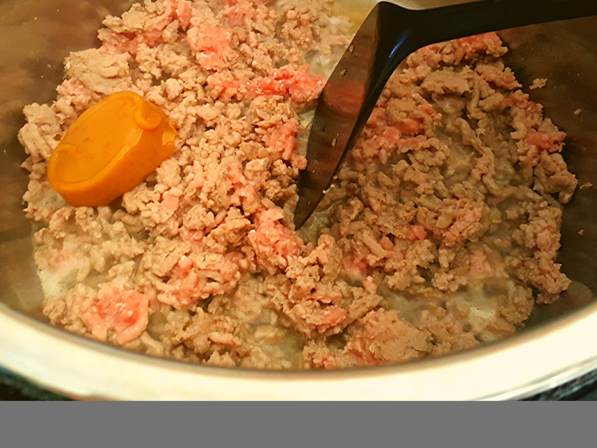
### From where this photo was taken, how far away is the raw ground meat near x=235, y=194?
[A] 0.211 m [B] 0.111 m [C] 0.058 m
[A]

